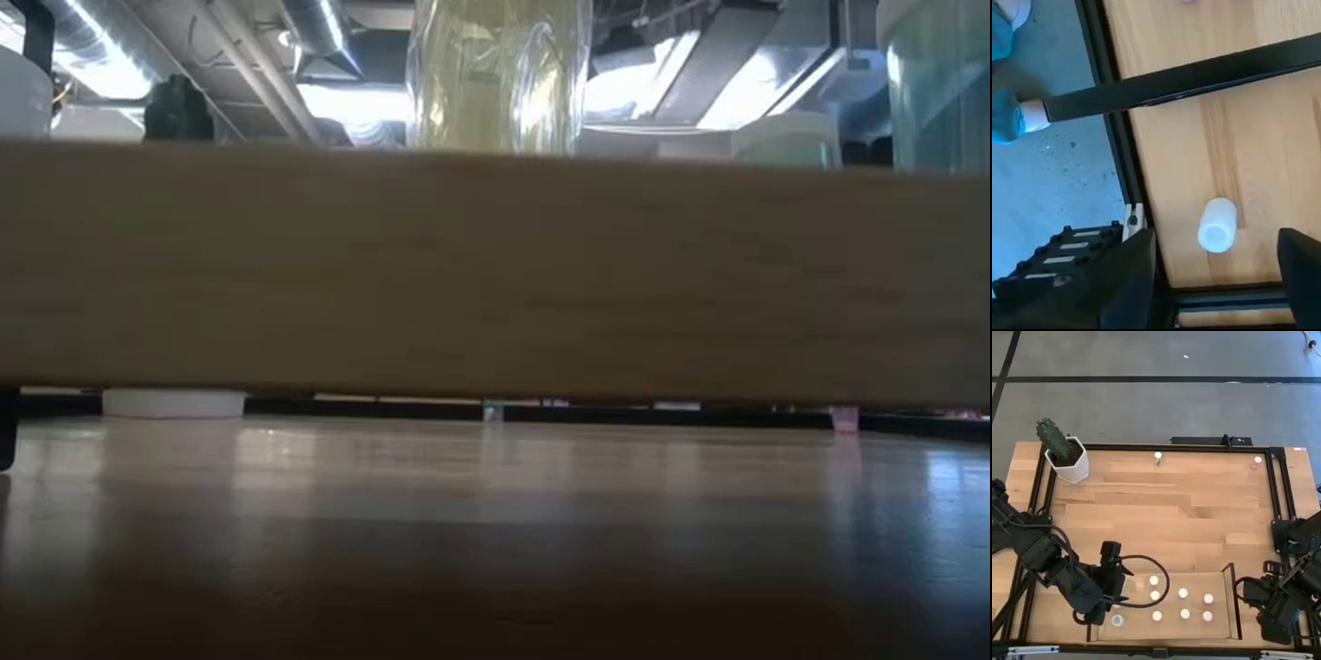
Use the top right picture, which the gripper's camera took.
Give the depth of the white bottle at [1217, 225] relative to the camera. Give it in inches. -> 11.5 in
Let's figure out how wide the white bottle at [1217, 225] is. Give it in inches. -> 1.4 in
